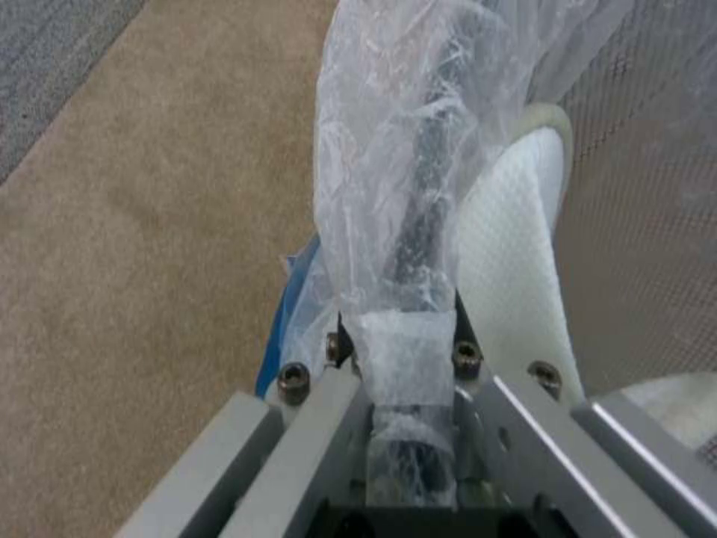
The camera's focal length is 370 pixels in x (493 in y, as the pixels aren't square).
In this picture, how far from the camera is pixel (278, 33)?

0.530 m

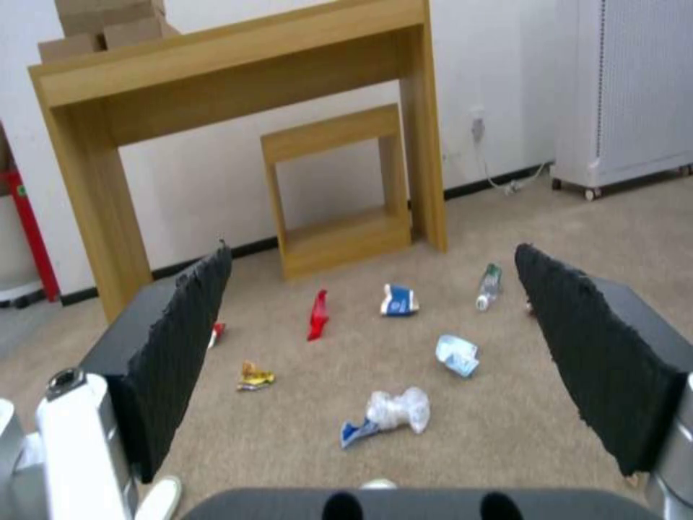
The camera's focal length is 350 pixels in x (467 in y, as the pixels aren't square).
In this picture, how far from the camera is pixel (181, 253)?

1.881 m

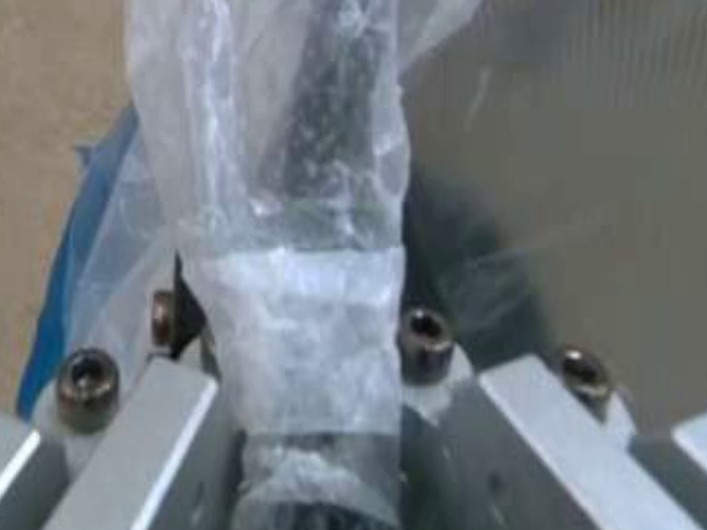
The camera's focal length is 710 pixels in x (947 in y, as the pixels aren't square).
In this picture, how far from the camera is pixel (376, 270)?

0.100 m

